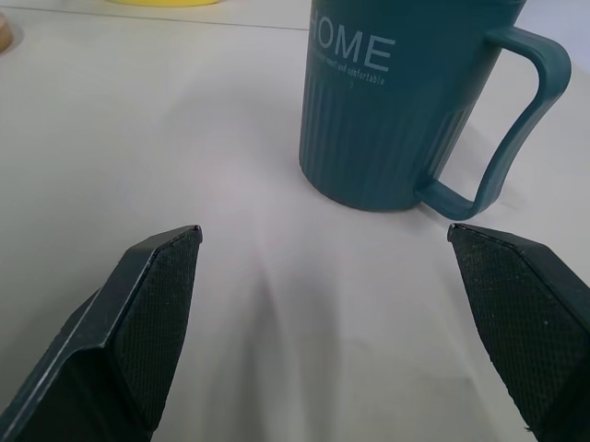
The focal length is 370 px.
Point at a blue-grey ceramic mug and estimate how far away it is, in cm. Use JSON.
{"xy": [392, 100], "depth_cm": 13.0}
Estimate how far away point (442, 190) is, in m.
0.163
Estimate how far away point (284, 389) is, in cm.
11.1
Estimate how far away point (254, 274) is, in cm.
14.0
